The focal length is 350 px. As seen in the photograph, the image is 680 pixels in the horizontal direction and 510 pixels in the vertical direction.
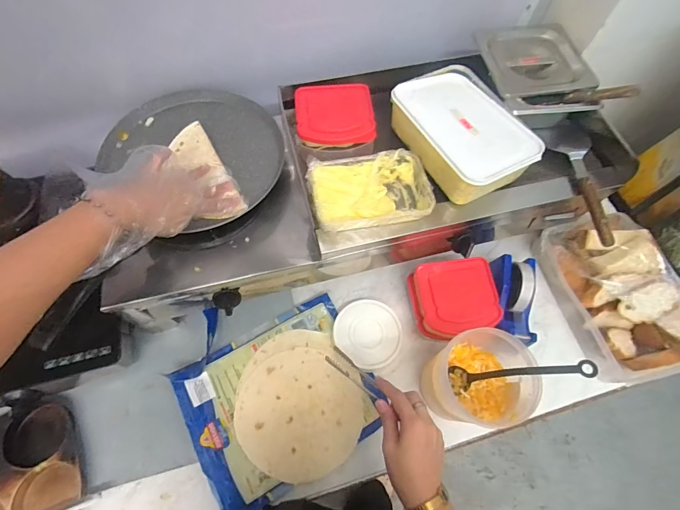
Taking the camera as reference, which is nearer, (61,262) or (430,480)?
(61,262)

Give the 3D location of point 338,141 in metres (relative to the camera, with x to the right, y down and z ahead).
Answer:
(-0.003, -0.178, 0.550)

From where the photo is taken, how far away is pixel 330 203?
0.508 m

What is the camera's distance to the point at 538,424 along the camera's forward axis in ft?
3.834

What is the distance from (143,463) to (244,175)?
1.514ft

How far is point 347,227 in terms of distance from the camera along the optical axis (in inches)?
19.65

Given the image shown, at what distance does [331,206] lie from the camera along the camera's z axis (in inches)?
19.90

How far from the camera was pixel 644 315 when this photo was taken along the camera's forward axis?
1.850 ft

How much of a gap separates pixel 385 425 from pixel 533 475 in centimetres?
103.3

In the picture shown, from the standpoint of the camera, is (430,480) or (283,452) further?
(283,452)

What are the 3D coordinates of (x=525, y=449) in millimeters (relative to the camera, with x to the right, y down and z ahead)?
(608, 635, 1154)

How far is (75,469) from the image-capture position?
514 millimetres

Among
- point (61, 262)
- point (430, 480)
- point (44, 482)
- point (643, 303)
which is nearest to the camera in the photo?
point (61, 262)

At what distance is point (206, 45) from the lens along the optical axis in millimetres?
764

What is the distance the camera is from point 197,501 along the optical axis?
1.664ft

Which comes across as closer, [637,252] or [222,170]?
[222,170]

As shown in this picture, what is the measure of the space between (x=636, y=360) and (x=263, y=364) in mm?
610

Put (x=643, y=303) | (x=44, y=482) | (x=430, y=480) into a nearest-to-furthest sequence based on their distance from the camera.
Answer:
(x=430, y=480) → (x=44, y=482) → (x=643, y=303)

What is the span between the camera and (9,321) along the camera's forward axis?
10.43 inches

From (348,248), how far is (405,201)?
0.115 meters

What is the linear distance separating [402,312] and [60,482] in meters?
0.573

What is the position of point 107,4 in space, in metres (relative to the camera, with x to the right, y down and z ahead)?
(-0.461, -0.498, 0.701)

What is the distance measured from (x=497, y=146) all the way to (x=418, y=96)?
0.459ft
